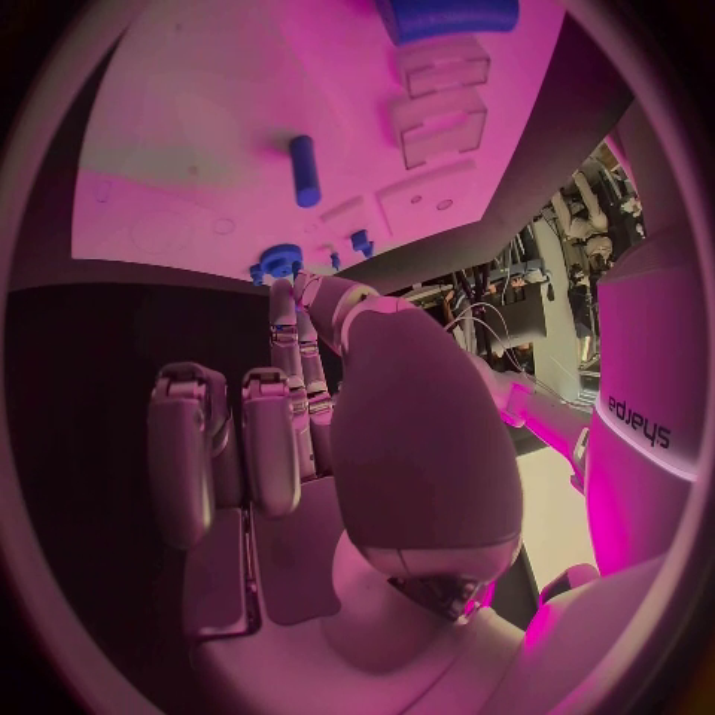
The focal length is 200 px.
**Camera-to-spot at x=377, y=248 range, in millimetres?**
approximately 312 mm

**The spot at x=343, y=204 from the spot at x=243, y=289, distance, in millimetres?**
approximately 240 mm

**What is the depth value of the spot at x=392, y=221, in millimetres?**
approximately 238 mm

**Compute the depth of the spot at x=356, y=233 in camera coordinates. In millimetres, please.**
approximately 243 mm

